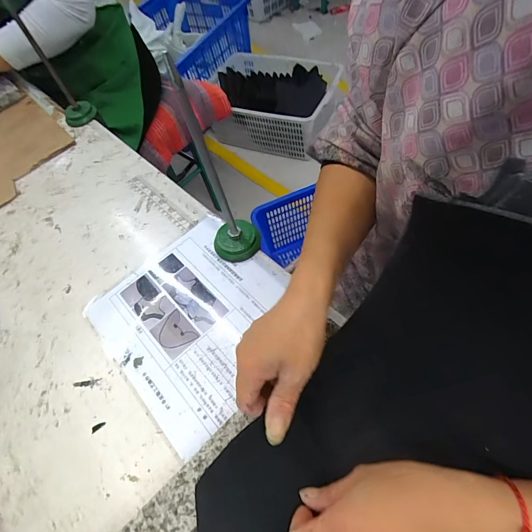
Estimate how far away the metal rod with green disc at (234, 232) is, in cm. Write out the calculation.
Edges: (163, 56), (259, 249)
True size: about 22.3 cm
Size in pixels = sqrt((259 - 163)^2 + (249 - 56)^2) = 216 px
Focal length: about 330 px
Distance = focal length * true size / size in pixels = 330 * 22.3 / 216 = 34.1 cm
